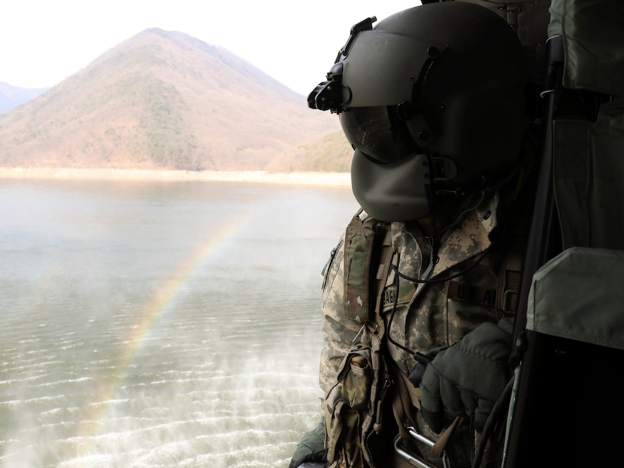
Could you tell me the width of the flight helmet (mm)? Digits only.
311

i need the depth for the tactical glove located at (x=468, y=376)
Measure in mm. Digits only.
887

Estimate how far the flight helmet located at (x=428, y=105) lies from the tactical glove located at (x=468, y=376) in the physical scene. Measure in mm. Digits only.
401

